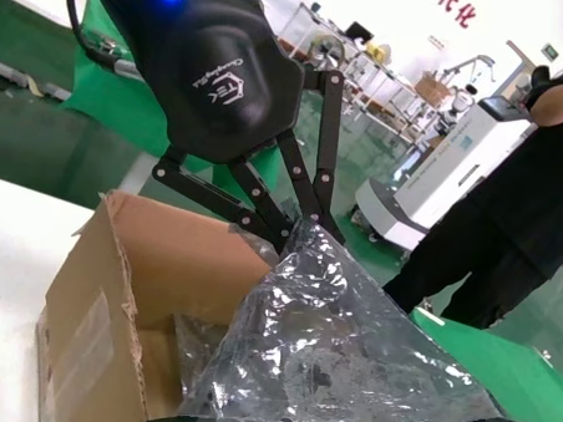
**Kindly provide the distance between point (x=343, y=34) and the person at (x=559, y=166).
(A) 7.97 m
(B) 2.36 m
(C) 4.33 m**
C

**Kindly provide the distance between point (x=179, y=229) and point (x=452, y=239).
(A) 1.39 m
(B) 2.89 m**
A

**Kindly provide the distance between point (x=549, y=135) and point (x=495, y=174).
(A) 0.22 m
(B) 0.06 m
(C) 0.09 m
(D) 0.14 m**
A

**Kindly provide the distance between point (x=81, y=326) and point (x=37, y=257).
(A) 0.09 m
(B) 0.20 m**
B

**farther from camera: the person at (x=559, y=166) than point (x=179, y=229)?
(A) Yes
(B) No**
A

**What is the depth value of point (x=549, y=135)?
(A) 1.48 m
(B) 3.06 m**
A

